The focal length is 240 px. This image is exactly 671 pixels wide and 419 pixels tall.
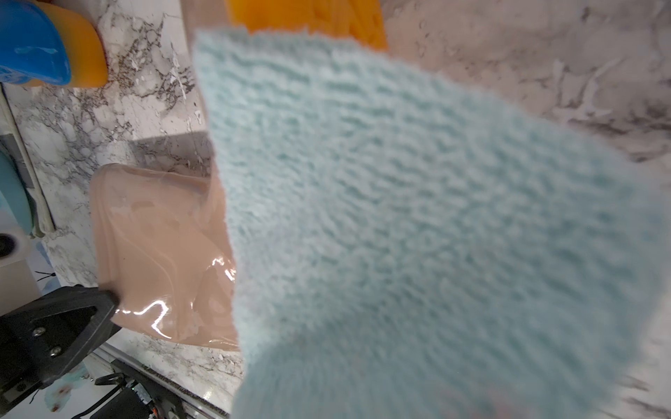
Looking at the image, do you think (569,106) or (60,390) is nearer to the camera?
(569,106)

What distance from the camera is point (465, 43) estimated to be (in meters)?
0.10

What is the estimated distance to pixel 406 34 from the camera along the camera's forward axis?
11.3cm

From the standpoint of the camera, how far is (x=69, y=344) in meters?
0.20

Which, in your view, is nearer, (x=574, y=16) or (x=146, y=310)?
(x=574, y=16)

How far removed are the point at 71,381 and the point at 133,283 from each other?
1.813 ft

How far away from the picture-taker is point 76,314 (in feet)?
0.67

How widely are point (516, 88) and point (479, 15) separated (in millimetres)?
33

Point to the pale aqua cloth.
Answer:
(399,217)

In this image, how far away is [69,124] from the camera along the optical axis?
0.905 feet

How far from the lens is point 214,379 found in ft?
0.98

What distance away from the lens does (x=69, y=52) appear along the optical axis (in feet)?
0.62

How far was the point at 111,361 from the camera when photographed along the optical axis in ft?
1.39

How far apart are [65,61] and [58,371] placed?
23.5 centimetres

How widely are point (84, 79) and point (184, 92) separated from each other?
0.11 meters

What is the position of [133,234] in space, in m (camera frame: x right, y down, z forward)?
(-0.160, 0.020, 0.186)

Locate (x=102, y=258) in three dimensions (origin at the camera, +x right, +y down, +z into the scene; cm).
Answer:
(-20.1, 4.0, 20.2)
